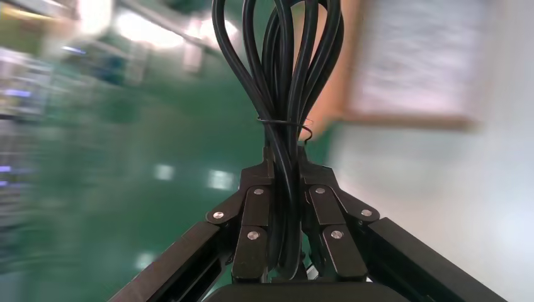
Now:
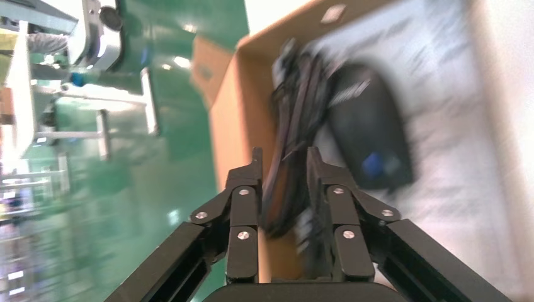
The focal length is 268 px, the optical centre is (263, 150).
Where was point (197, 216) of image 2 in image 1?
on the gripper
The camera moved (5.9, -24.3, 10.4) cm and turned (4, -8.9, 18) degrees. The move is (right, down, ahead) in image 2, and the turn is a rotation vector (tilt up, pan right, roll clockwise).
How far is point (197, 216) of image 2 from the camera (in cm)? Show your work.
Same point in image 1: it moves with the camera, so can't triangulate
Depth ≈ 10.4 cm
